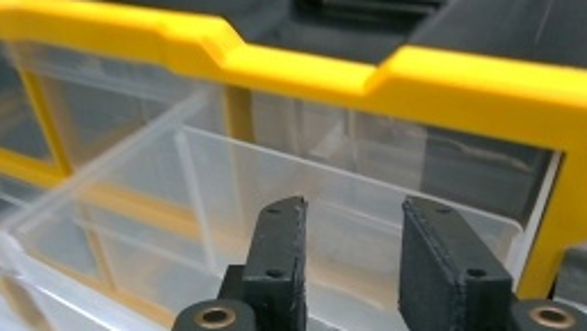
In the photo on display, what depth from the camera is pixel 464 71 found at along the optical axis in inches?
5.49

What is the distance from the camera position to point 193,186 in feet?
0.596

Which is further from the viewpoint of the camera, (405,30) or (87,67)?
(87,67)

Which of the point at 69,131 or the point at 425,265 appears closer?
the point at 425,265

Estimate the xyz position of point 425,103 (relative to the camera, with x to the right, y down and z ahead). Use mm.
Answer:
(39, -18, 145)

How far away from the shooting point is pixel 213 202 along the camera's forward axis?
18.2 centimetres

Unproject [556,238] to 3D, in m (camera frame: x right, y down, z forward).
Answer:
(0.079, 0.022, 0.144)

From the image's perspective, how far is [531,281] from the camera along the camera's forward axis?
0.157m

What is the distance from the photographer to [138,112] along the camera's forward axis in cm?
22.7

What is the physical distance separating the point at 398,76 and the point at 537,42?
0.155 feet

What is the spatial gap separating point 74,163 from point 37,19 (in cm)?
8.6

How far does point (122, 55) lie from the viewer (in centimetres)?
20.2

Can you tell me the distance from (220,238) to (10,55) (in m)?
0.135

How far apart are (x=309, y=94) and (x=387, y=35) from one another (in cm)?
4.7

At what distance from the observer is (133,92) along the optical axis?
0.672ft

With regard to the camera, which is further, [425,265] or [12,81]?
[12,81]

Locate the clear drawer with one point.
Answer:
(350,329)

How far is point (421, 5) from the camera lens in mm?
200
